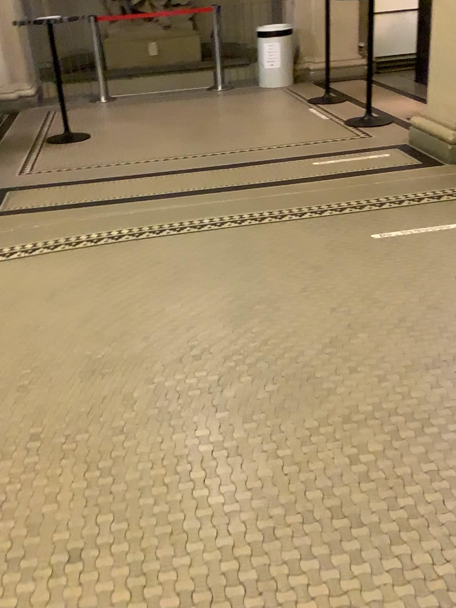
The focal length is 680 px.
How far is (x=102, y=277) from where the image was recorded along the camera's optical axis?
344cm

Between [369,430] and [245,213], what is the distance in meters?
2.20

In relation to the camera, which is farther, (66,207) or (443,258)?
(66,207)

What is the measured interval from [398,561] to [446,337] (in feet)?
3.77

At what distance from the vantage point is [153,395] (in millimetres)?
2450

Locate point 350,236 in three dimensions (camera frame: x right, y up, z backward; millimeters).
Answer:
(678, 377, -3740)

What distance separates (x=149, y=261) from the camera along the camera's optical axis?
3.60 metres

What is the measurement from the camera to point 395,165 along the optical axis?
4.88 metres

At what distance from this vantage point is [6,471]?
6.91 feet

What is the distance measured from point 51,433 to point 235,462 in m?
0.64

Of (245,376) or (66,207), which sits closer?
(245,376)

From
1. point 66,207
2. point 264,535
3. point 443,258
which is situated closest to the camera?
point 264,535

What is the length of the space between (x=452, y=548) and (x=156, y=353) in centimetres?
134

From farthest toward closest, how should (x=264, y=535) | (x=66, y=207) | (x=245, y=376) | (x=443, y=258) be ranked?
(x=66, y=207) > (x=443, y=258) > (x=245, y=376) > (x=264, y=535)

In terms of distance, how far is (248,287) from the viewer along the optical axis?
3.23 metres

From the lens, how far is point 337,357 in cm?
261

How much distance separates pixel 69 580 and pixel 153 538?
9.1 inches

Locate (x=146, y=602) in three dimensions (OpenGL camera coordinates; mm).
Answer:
(-195, -709, -1657)

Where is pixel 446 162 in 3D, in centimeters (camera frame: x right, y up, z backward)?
(155, 101, -479)

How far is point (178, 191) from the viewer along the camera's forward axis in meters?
4.67

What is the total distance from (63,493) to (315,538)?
74 cm

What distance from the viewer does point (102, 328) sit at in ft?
9.64
